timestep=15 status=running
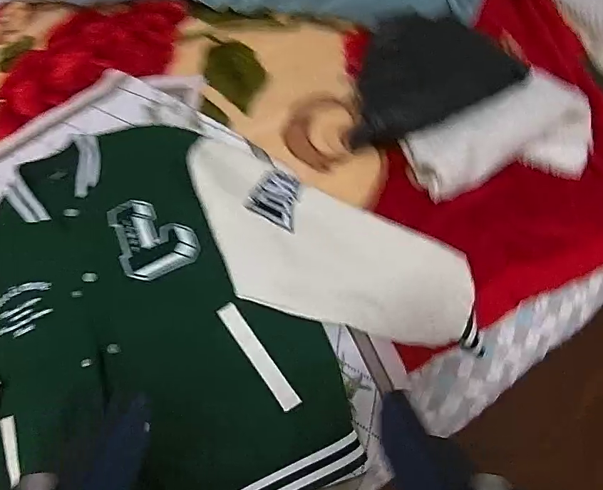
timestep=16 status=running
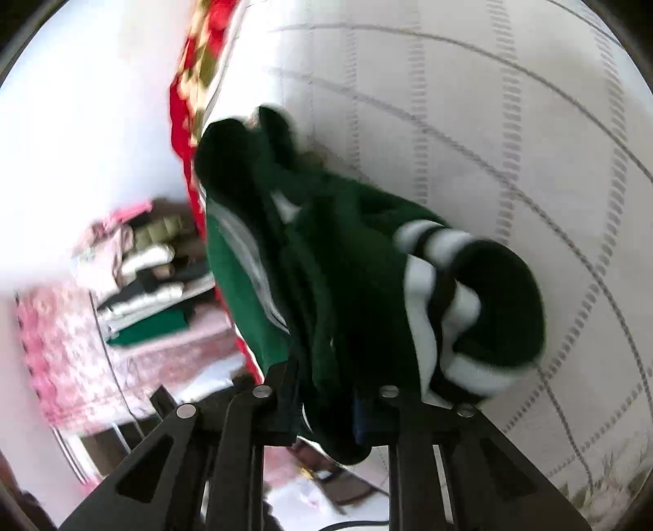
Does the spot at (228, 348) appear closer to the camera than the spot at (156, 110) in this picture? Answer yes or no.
no
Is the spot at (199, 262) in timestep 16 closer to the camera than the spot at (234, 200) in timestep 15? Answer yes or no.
no
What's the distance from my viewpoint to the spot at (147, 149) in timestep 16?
1227 mm
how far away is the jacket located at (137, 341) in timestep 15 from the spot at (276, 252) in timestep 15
231 mm
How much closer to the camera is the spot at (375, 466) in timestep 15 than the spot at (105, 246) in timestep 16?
756 mm
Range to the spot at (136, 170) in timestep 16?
1334 mm
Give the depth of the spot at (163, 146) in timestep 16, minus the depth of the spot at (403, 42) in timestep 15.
514 mm
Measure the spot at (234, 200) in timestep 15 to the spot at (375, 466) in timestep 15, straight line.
433 mm
